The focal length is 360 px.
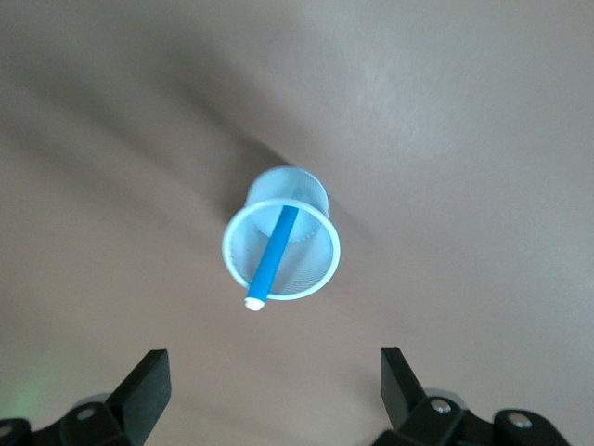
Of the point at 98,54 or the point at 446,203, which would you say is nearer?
the point at 98,54

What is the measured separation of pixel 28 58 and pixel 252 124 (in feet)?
0.65

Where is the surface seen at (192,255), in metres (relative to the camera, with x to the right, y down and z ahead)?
(-0.116, 0.033, 0.391)

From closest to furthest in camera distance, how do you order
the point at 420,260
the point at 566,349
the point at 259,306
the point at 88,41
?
the point at 259,306, the point at 88,41, the point at 420,260, the point at 566,349

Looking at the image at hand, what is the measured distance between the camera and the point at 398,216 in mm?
367

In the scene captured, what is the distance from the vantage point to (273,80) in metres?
0.31

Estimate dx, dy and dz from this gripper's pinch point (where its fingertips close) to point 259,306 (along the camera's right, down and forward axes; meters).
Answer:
(-0.020, 0.004, 0.115)

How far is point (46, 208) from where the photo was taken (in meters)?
0.37

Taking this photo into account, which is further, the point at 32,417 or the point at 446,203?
the point at 32,417

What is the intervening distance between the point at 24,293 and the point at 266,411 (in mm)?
341

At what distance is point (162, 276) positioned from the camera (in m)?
0.40

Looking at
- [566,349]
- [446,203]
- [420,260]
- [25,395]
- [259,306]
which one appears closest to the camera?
[259,306]

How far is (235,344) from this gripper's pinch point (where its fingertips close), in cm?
30.5

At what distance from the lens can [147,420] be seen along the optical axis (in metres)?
0.13

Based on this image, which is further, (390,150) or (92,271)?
(92,271)

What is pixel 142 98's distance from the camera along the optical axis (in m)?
0.32

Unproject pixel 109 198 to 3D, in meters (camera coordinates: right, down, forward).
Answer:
(-0.192, -0.027, 0.363)

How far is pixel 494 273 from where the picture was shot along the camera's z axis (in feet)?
1.30

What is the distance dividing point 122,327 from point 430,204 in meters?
0.39

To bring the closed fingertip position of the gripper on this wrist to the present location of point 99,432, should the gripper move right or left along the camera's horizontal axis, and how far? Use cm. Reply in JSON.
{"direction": "left", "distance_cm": 4.3}

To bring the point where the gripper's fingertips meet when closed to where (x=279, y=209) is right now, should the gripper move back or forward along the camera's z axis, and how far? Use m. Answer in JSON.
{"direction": "forward", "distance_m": 0.194}

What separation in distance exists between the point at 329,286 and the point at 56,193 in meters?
0.30

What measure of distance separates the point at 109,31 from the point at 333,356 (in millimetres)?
415

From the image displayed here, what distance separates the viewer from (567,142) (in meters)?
0.33

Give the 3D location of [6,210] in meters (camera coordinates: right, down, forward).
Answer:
(-0.305, -0.015, 0.370)

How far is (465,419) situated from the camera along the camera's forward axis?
10.0 cm

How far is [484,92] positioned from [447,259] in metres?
0.17
